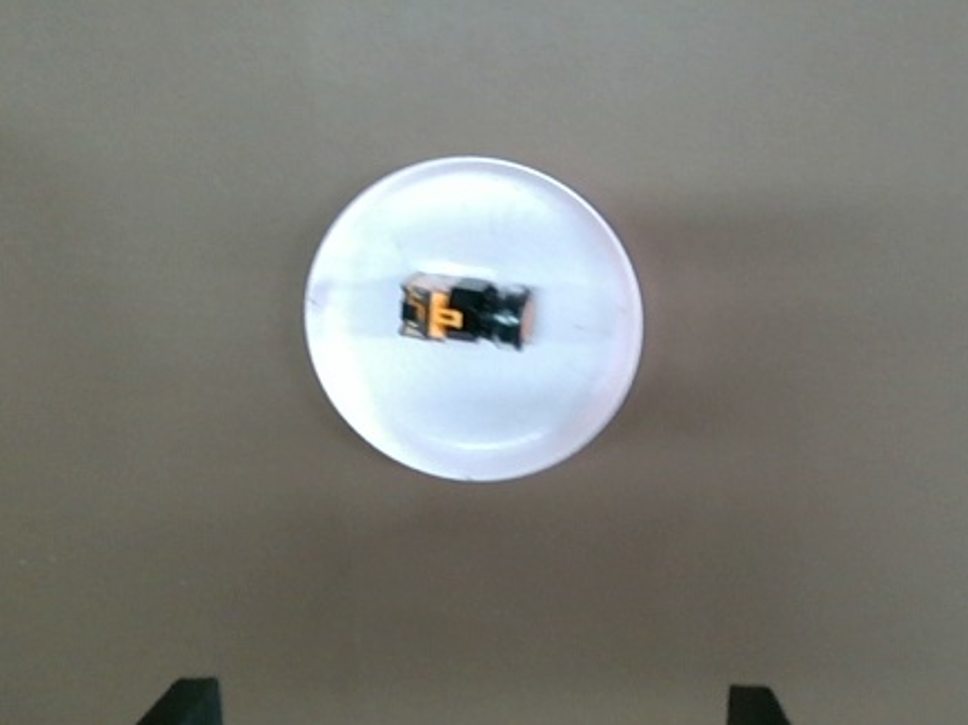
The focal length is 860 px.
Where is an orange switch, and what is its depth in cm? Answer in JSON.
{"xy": [466, 312], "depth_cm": 45.4}
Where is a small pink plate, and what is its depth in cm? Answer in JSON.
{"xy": [557, 412], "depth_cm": 50.8}
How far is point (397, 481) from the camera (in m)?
0.532
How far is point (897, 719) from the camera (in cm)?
58.8
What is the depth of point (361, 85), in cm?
45.4
